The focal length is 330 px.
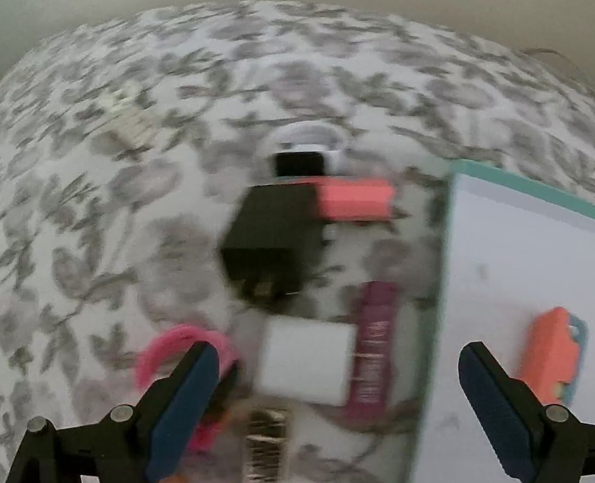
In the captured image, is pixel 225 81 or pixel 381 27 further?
pixel 381 27

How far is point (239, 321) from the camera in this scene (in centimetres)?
18.9

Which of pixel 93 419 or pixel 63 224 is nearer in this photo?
pixel 93 419

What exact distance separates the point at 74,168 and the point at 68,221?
6.1cm

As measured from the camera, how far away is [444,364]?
0.166 metres

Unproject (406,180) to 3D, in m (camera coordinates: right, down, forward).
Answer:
(0.077, -0.044, 0.226)

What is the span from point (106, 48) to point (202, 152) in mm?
337

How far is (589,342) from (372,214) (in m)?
0.183

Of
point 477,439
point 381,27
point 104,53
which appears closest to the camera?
point 477,439

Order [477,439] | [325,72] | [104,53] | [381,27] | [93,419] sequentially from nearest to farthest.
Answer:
[477,439], [93,419], [325,72], [381,27], [104,53]

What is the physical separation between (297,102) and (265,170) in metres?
0.080

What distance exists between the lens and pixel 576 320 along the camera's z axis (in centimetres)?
14.6

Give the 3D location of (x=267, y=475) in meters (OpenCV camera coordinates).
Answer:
(-0.019, 0.117, 0.136)

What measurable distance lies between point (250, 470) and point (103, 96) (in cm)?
39.0

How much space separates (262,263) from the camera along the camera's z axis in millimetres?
140

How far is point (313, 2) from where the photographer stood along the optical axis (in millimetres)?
377

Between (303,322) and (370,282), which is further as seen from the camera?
(370,282)

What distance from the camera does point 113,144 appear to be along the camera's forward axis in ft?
0.884

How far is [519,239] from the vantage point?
19.6 cm

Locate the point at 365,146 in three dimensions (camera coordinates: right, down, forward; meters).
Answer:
(0.050, -0.073, 0.241)

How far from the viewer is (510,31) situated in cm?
32.5

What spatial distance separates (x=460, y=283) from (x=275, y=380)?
0.125 metres

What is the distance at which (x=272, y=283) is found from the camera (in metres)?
0.142
